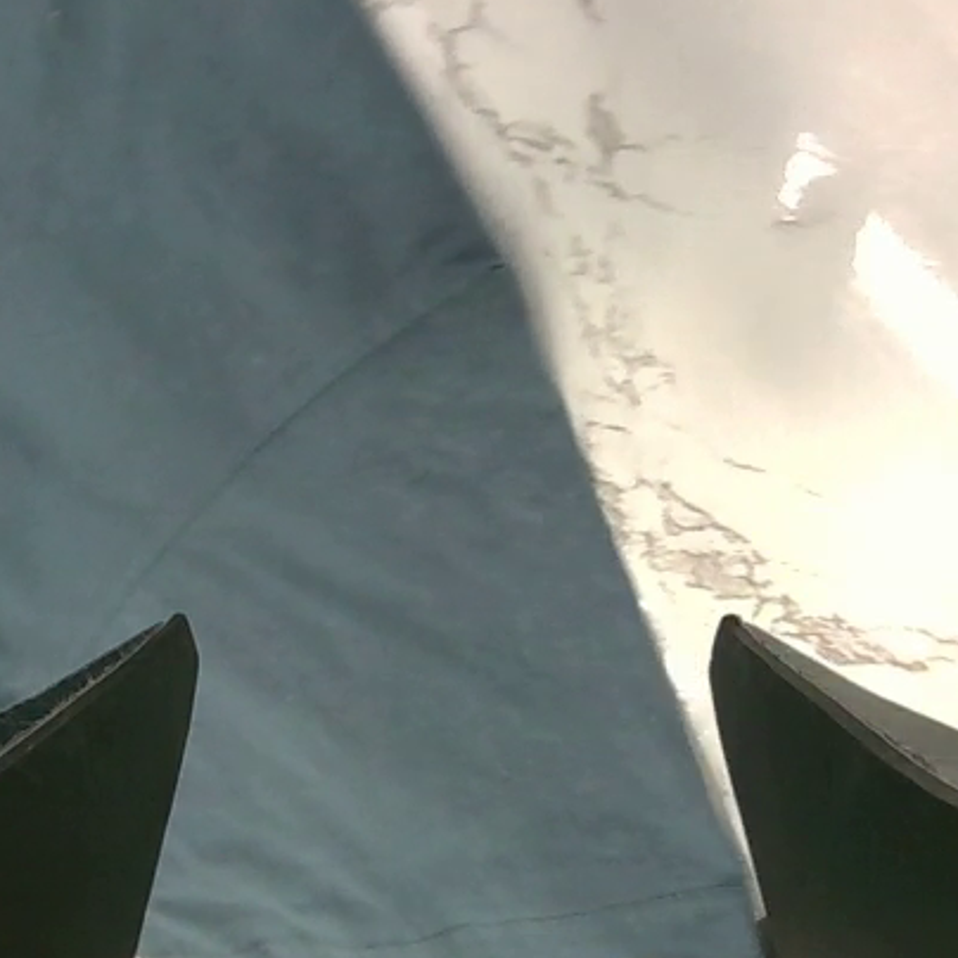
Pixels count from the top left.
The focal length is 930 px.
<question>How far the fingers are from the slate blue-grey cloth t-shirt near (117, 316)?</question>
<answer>About 12.2 centimeters.</answer>
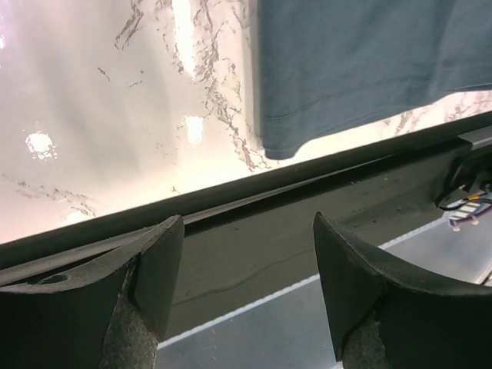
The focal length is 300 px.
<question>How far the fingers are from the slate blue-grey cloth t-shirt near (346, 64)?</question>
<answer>About 12.2 centimeters.</answer>
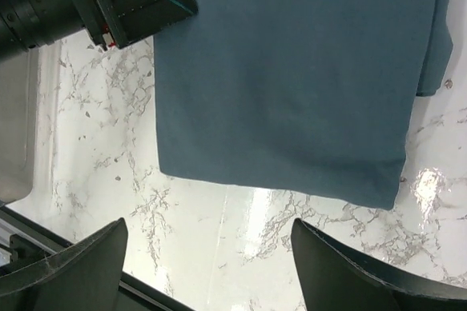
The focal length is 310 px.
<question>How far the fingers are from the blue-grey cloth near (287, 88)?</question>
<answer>About 18.3 centimeters.</answer>
